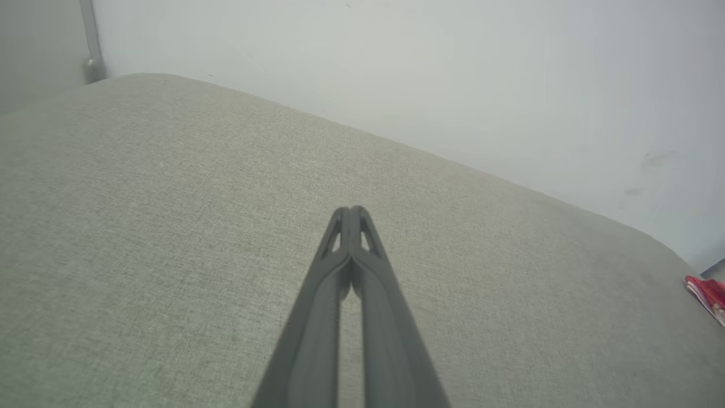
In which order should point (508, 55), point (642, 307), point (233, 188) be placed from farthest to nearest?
point (508, 55), point (642, 307), point (233, 188)

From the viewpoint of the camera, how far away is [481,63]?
0.587 meters

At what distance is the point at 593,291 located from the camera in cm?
30.6

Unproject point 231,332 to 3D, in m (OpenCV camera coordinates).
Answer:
(-0.081, 0.086, 0.169)

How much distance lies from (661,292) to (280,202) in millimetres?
518

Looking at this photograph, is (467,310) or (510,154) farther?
(510,154)

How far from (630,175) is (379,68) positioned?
706 millimetres

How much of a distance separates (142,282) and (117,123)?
0.215 m

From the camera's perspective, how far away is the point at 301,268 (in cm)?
21.7

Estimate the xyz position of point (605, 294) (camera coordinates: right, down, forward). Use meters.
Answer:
(0.281, 0.116, 0.308)

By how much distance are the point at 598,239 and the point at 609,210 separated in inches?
18.73

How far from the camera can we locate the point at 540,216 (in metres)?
0.414

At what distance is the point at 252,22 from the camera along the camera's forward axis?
585 millimetres

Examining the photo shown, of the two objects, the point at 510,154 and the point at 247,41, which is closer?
the point at 247,41

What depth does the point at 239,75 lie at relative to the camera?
0.652 m

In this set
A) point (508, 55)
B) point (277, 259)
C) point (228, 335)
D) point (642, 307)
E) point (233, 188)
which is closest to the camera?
point (228, 335)

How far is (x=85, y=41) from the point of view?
602 millimetres

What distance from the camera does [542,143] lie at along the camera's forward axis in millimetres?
671

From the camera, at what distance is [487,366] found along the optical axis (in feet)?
0.670

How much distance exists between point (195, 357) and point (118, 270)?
8.1 centimetres

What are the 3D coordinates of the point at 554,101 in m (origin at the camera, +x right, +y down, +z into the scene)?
(0.434, -0.211, 0.614)

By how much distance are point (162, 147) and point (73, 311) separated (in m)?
0.175

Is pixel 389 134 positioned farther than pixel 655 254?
Yes
